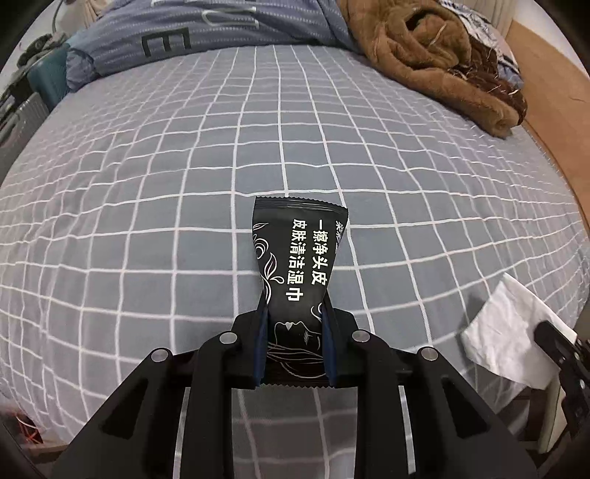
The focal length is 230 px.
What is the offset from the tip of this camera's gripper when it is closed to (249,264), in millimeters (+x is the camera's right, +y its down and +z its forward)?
(-33, -18, 40)

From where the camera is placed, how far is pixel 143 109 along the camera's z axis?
10.79 inches

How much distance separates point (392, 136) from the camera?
0.878 ft

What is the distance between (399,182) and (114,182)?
32.1 centimetres

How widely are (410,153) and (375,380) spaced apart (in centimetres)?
28.3

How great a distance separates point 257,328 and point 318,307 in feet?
0.10

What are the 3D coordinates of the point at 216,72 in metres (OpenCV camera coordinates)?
(-0.158, -0.349, 0.351)

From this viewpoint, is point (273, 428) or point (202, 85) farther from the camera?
point (202, 85)

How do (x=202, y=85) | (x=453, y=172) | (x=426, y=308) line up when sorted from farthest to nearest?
(x=202, y=85) → (x=453, y=172) → (x=426, y=308)

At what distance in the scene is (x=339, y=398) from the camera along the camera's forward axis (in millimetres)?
124

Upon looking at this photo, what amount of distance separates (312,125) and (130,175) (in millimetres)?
226

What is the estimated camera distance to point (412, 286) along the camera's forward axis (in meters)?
0.17

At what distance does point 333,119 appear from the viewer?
27.1 cm

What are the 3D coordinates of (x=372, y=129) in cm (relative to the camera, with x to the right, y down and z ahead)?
(10.8, -15.5, 26.9)

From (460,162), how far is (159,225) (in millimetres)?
402

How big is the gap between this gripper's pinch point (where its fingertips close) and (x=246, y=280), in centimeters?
4.9

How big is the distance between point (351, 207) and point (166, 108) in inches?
12.58

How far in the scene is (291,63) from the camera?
39.2cm

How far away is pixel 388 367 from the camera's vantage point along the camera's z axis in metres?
0.06

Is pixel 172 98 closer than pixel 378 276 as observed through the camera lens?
No

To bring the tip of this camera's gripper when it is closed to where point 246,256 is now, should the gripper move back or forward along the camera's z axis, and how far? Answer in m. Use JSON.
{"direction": "forward", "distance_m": 0.042}

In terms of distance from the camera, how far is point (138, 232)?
0.553ft

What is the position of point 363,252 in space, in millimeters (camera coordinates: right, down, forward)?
(58, 8, 181)

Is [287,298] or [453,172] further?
[453,172]

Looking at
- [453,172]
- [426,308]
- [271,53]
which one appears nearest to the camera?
[426,308]

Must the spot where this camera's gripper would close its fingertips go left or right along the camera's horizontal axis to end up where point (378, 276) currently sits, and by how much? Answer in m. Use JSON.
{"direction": "right", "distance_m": 0.069}

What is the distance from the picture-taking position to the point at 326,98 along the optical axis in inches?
12.09
